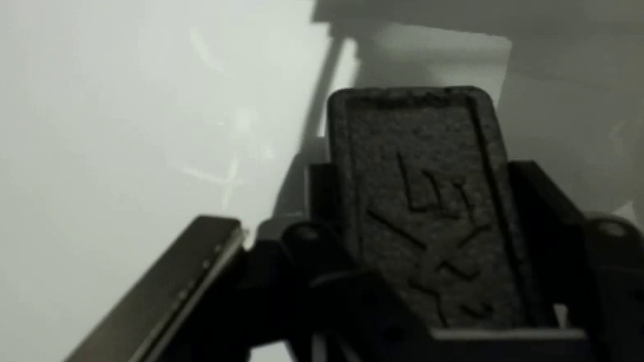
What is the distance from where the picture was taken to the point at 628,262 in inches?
4.51

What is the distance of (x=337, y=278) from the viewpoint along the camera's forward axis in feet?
0.335

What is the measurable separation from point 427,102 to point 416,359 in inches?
4.03

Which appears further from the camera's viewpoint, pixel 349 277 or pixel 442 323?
pixel 442 323

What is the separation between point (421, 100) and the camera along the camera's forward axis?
0.172 m

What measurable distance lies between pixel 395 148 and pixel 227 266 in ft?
0.220

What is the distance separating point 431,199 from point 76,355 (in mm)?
93

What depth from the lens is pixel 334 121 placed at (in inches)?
6.56

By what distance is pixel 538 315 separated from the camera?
0.452ft

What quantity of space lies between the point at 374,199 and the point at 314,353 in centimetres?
5.2

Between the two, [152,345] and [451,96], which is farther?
[451,96]

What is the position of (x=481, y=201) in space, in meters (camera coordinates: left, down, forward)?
(-0.041, 0.005, 0.154)

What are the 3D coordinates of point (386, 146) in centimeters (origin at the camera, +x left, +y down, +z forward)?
(-1.8, -1.0, 16.3)

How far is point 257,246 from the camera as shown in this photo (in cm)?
12.8

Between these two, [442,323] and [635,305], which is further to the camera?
[442,323]

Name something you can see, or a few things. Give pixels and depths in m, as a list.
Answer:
- dark felt eraser [412, 125]: 0.167 m

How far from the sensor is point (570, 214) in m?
0.135

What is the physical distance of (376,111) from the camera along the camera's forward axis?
169mm
